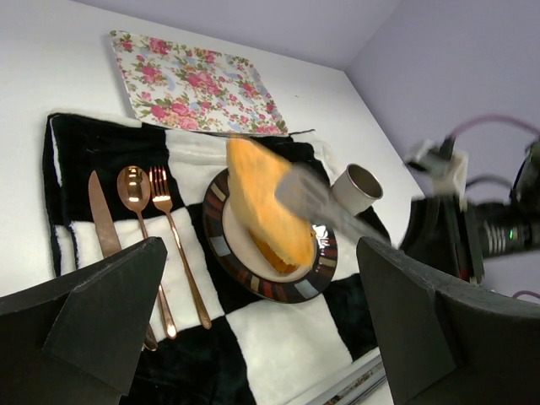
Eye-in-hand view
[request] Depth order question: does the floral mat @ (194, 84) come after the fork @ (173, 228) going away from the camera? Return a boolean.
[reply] true
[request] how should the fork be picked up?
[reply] Grip it across the middle of its handle, keeping clear of the tines.
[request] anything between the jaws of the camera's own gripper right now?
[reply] No, they're open and empty.
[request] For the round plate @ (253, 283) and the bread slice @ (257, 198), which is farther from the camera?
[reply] the round plate
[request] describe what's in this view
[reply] A white table is laid with a black and white checked cloth, copper-coloured cutlery, a plate with a yellow bread-like piece over it, a metallic cup and a floral rectangle, with other robot hardware at the right.
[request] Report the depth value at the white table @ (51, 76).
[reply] ~0.443 m
